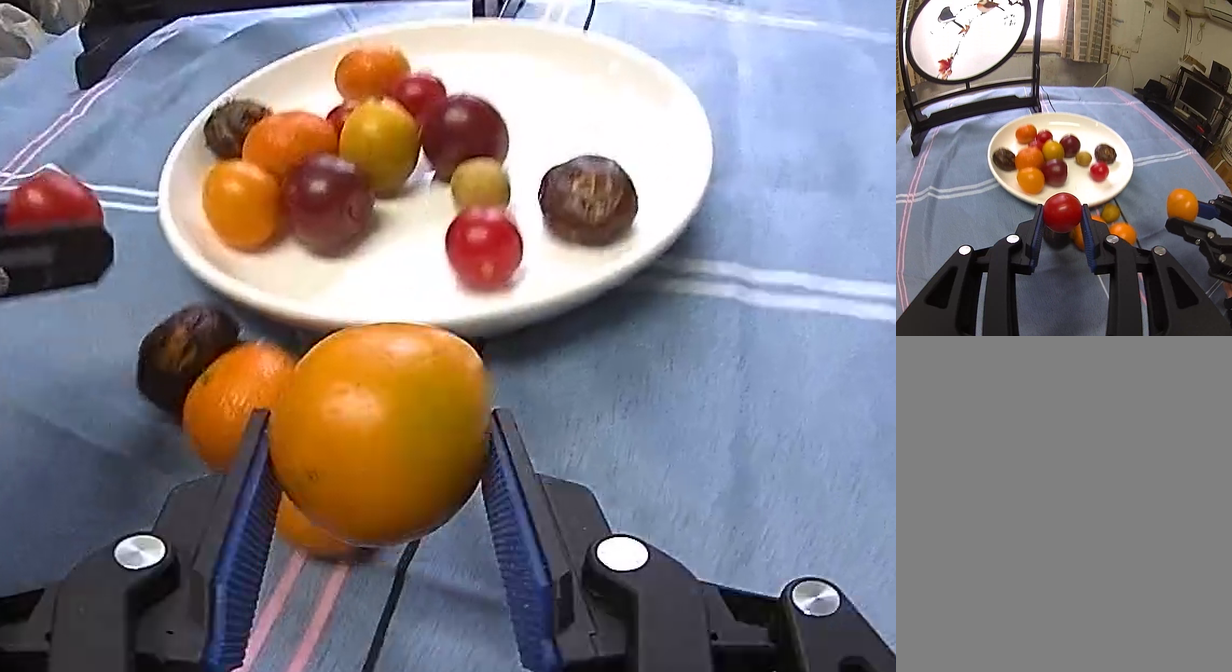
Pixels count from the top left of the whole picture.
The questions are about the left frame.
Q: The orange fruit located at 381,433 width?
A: 4 cm
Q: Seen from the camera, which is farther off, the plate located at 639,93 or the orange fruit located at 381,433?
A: the plate
